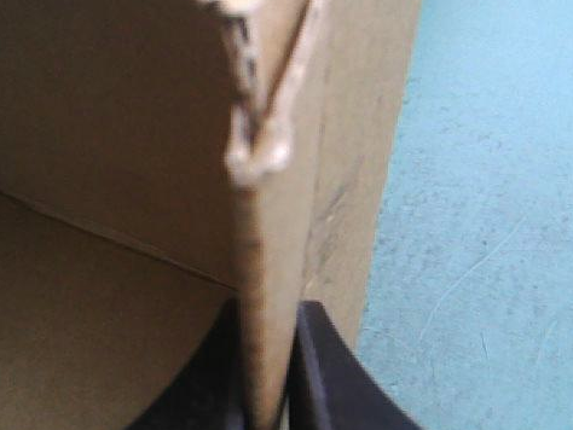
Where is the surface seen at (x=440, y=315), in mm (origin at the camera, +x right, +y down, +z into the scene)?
(72, 47, 286)

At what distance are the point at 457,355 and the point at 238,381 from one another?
0.209m

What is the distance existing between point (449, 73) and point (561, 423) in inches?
8.56

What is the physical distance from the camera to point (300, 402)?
92 mm

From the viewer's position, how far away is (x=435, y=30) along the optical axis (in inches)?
16.06

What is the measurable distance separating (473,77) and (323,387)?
336mm

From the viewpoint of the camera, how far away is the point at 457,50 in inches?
15.65

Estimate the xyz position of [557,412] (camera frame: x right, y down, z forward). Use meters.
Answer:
(0.114, 0.083, 0.263)

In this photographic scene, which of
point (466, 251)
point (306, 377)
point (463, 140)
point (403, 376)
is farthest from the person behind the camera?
point (463, 140)

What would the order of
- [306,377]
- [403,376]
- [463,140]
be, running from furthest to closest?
[463,140], [403,376], [306,377]

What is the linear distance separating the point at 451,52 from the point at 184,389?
1.179ft

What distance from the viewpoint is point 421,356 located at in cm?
27.4

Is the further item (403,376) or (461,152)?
(461,152)

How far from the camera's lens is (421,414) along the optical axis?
26.0 centimetres

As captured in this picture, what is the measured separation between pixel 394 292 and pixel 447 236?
0.150ft

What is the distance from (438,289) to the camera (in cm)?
29.4

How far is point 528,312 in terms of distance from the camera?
29.0 centimetres

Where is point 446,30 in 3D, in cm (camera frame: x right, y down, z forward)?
(10.9, -12.6, 40.8)

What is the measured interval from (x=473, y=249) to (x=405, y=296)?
0.046m

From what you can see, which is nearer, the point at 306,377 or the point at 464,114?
the point at 306,377

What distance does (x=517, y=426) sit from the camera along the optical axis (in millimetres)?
259

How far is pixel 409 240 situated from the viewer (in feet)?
1.015
